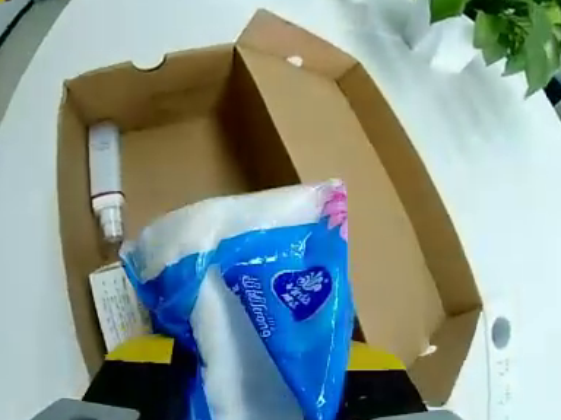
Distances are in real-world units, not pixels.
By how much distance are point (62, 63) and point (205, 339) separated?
1.354 feet

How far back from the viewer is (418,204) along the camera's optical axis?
0.965ft

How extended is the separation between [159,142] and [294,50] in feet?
0.531

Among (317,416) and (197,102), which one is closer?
(317,416)

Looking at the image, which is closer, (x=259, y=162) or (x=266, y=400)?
(x=266, y=400)

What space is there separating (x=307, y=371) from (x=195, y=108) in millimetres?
275

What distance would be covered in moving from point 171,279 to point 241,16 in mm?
436

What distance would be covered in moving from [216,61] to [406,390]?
0.266m

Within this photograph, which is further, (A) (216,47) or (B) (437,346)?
(A) (216,47)

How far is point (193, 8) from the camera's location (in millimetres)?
388

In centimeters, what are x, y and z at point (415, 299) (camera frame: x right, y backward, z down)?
(11.4, -23.6, 7.6)

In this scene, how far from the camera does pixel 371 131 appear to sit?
0.321 meters

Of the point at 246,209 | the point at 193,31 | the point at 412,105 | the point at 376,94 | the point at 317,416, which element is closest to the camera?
the point at 317,416

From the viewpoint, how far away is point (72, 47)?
31.4cm

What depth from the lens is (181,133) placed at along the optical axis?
29.4cm

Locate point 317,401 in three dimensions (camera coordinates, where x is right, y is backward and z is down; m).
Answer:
(0.010, -0.068, 0.049)

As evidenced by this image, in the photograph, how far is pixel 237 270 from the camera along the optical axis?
91 mm

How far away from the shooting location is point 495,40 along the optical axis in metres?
0.302

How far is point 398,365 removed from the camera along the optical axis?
0.084 m

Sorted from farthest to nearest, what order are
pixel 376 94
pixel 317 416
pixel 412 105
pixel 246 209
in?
pixel 412 105 > pixel 376 94 > pixel 246 209 > pixel 317 416

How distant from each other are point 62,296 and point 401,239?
0.303 m

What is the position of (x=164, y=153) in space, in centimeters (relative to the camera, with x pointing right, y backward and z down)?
(-11.2, -28.1, -5.4)

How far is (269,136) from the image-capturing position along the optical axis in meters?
0.226
